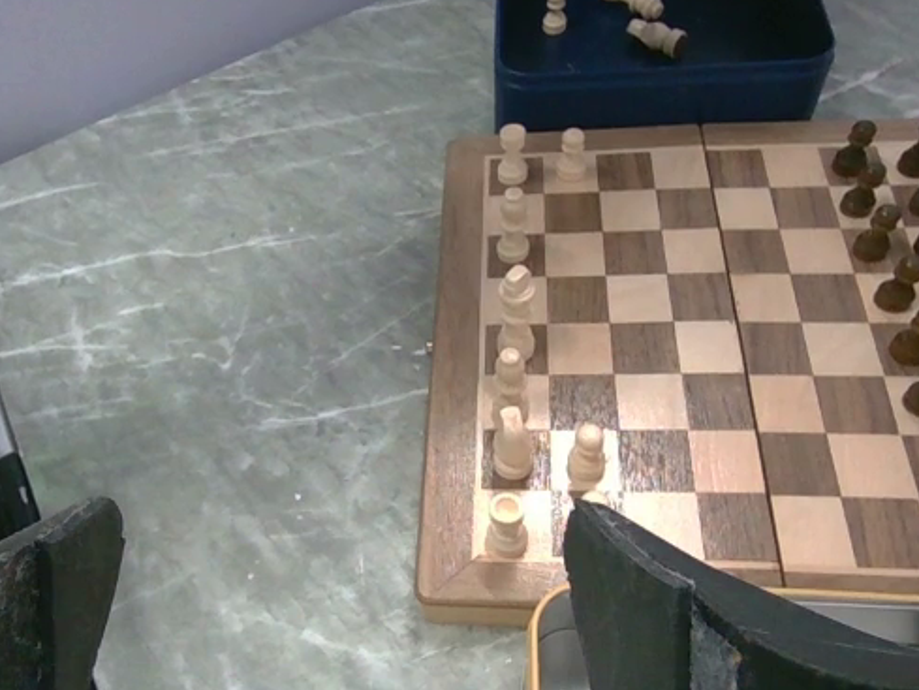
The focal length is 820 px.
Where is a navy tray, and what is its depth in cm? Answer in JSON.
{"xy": [587, 79], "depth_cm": 45.0}
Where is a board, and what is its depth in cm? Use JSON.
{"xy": [713, 329], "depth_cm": 38.4}
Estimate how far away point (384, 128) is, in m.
0.54
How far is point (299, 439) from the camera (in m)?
0.41
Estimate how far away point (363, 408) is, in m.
0.42
